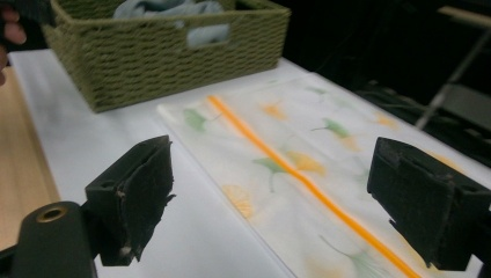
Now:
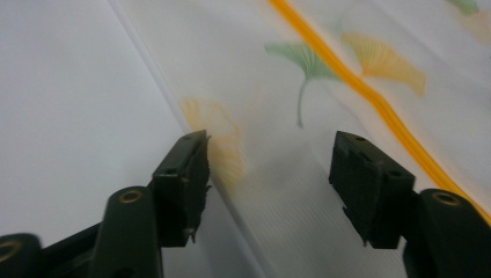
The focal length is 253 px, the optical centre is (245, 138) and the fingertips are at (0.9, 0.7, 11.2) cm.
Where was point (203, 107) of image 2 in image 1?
[231, 188]
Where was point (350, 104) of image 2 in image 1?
[293, 182]
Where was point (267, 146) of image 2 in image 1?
[260, 201]
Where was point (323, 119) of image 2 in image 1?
[282, 189]
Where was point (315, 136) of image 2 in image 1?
[280, 195]
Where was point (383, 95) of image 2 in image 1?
[307, 178]
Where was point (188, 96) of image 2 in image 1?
[224, 184]
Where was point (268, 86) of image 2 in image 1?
[256, 177]
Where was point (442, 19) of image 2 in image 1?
[331, 140]
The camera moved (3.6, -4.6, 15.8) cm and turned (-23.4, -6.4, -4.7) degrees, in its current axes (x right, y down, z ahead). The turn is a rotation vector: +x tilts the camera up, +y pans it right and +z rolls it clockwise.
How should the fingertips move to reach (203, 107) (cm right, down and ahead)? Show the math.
In image 1: (231, 188)
Lens distortion: small
With the camera's turn undone = (231, 188) rotated by (23.4, 6.4, 4.7) degrees = (260, 83)
Parallax in x = 260 - 203 = 57 px
Pixels from centre = 260 - 245 = 15 px
Depth = (focal length * move right - pixels from centre * move ahead) / parallax = (253 * 3.6 - 15 * 15.8) / 57 = (910.8 - 237) / 57 = 673.8 / 57 = 11.8 cm
Right of the camera = (x - centre x) * depth / focal length = (203 - 245) * 11.8 / 253 = -2.0 cm
Down from the camera = (y - centre y) * depth / focal length = (107 - 138) * 11.8 / 253 = -1.4 cm
From the fingertips = (right, down, depth) - fingertips = (-2.0, -1.4, 11.8) - (0.9, 0.7, 11.2) = (-2.9, -2.1, 0.6) cm
Between the fingers? no
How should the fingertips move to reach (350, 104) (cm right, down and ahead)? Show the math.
In image 1: (293, 182)
Lens distortion: small
With the camera's turn undone = (293, 182) rotated by (23.4, 6.4, 4.7) degrees = (324, 82)
Parallax in x = 324 - 350 = -26 px
Pixels from centre = 324 - 245 = 79 px
Depth = (focal length * move right - pixels from centre * move ahead) / parallax = (253 * 3.6 - 79 * 15.8) / (-26) = (910.8 - 1248.2) / (-26) = -337.4 / (-26) = 13.0 cm
Right of the camera = (x - centre x) * depth / focal length = (350 - 245) * 13.0 / 253 = 5.4 cm
Down from the camera = (y - centre y) * depth / focal length = (104 - 138) * 13.0 / 253 = -1.7 cm
From the fingertips = (right, down, depth) - fingertips = (5.4, -1.7, 13.0) - (0.9, 0.7, 11.2) = (4.5, -2.4, 1.8) cm
Between the fingers? no
